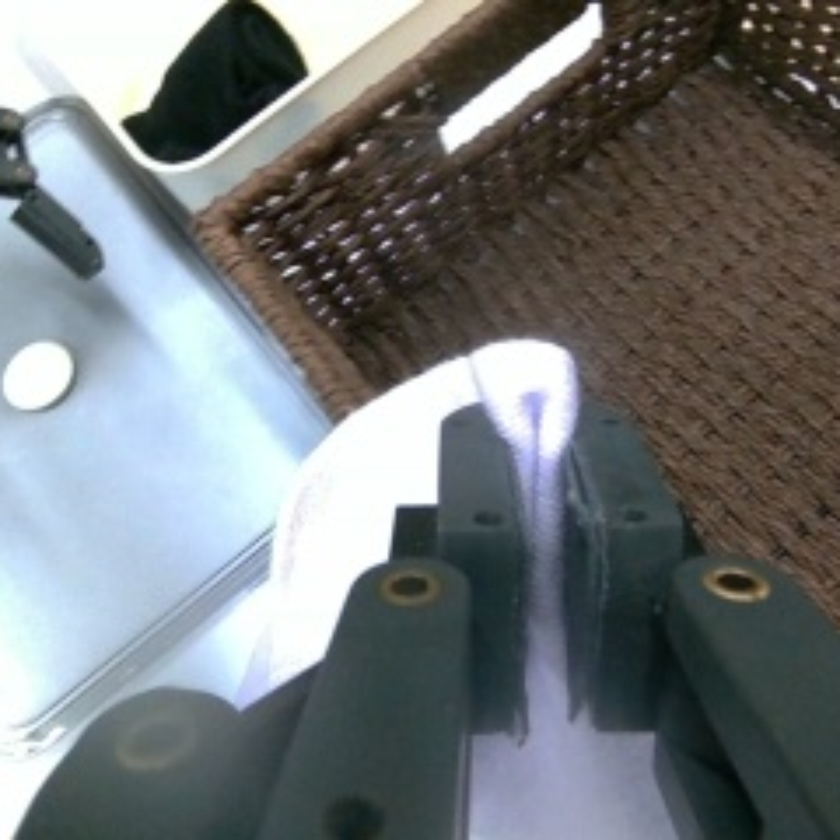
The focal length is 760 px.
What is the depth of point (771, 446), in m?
0.308
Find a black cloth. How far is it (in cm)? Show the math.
Position in the image: (239, 64)
Endpoints: (183, 51), (238, 123)
Apparent span = √((238 - 183)² + (123 - 51)²) = 91 px
Physical span ≈ 4.0 cm
Distance from the camera = focal length · physical span / apparent span = 760 · 4.0 / 91 = 33.4 cm
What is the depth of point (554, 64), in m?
0.312
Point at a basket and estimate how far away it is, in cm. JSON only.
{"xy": [834, 208], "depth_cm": 33.9}
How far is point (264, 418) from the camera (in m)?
0.344
